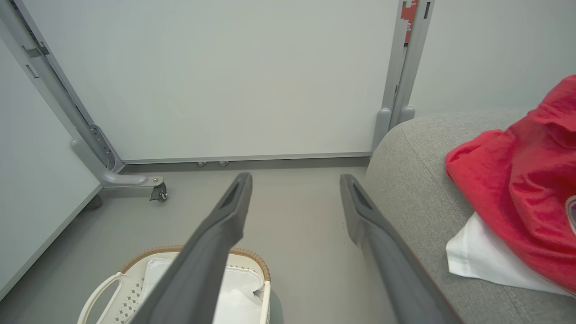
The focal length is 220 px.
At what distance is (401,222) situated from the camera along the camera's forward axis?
310mm

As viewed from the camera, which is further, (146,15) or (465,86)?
(465,86)

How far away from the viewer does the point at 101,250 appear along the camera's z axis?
24.68 inches

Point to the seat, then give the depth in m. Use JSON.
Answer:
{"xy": [418, 180], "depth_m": 0.307}

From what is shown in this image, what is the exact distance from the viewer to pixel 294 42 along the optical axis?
56.9 cm

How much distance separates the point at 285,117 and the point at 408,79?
1.193ft

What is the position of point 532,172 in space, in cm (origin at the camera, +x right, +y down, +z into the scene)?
(20.3, 1.0, 17.3)

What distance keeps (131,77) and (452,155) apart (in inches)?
31.50

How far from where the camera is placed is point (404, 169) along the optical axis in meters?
0.339

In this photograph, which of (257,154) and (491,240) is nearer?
(491,240)

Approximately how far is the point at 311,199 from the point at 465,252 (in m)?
0.518

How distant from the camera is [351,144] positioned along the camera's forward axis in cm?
74.2

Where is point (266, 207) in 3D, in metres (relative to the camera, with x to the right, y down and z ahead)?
(-0.065, 0.147, 0.702)

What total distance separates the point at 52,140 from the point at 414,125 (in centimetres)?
89.4

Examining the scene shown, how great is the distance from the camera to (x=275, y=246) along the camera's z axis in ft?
1.936

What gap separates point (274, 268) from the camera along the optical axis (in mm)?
544

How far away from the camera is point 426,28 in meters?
0.535

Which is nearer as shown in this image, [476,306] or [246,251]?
[476,306]
